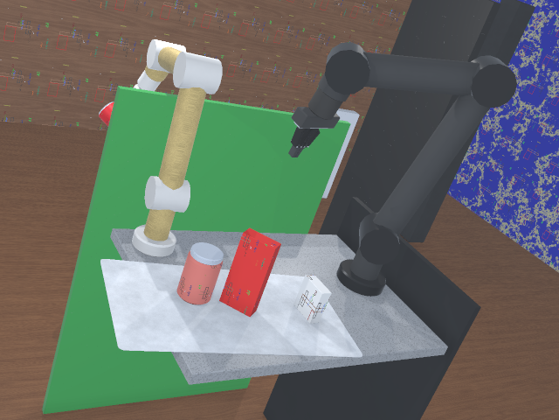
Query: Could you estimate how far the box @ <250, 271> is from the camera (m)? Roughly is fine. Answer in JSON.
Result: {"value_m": 1.5}
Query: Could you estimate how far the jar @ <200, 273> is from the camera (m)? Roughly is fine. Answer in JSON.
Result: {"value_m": 1.5}
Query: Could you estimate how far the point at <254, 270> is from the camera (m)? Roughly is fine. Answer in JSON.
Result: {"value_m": 1.5}
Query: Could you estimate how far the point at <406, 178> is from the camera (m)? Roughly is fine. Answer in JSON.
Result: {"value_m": 1.7}
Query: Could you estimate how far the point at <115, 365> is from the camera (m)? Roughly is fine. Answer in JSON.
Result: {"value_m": 2.1}
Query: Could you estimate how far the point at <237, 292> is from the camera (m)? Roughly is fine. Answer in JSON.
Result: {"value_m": 1.5}
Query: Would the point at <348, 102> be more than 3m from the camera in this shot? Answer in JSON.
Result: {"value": true}
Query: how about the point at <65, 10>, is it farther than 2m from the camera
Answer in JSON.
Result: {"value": true}
